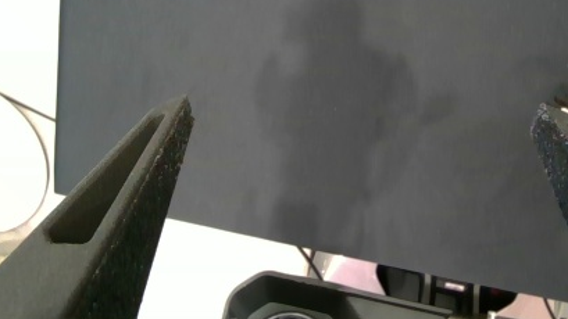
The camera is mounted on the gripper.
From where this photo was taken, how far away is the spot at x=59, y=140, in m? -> about 0.418 m
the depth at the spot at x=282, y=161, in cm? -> about 39.9 cm
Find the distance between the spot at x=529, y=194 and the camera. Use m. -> about 0.379 m
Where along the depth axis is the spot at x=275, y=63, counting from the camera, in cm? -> about 37.0 cm
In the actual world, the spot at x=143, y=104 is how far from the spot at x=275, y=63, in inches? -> about 4.8 in
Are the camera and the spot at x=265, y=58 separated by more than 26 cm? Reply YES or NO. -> YES
